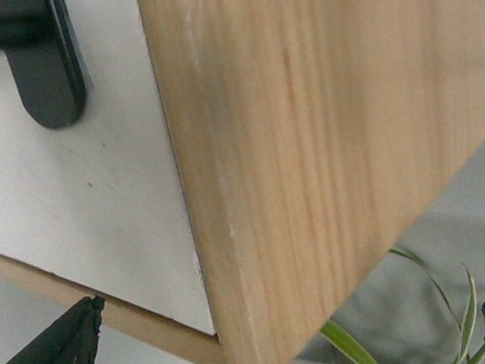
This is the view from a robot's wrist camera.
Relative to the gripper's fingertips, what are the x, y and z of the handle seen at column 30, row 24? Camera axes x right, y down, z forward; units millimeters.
(-52, -60, 2)

